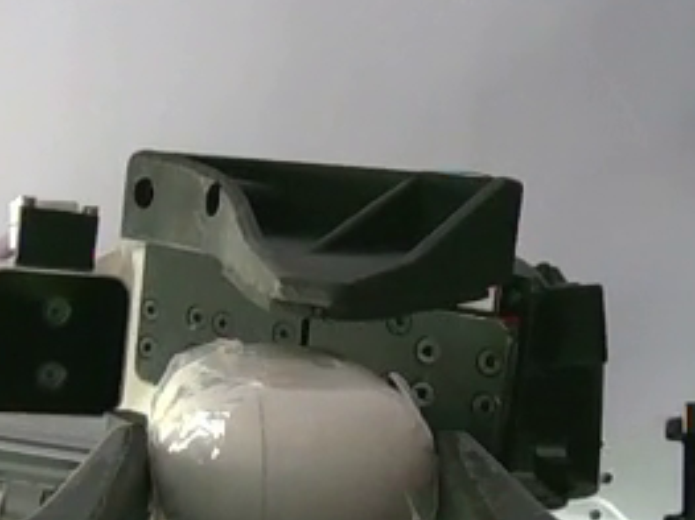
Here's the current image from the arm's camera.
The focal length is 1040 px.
How far is the spot at pixel (91, 228) from where the picture was taken?
It's about 29.6cm away.
What is the distance between the camera and the spot at pixel (144, 225)?
The depth is 25.5cm.
Along the viewing direction, how far away is the spot at pixel (40, 310)?
28.3cm from the camera.
